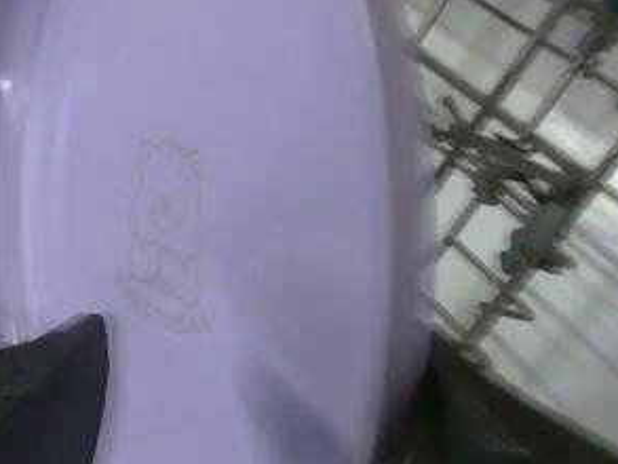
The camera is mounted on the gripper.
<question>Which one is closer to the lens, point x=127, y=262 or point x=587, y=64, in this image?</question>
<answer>point x=127, y=262</answer>
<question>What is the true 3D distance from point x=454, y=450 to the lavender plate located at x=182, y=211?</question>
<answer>10.7cm</answer>
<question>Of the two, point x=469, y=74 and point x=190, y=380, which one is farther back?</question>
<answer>point x=469, y=74</answer>
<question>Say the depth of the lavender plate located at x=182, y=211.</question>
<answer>19.3cm</answer>
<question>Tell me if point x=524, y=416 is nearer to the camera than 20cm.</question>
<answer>yes</answer>
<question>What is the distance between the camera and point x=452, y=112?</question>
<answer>43.6cm</answer>
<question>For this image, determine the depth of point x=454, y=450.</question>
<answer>10.1cm</answer>
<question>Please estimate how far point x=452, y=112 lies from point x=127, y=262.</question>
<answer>26.4cm</answer>
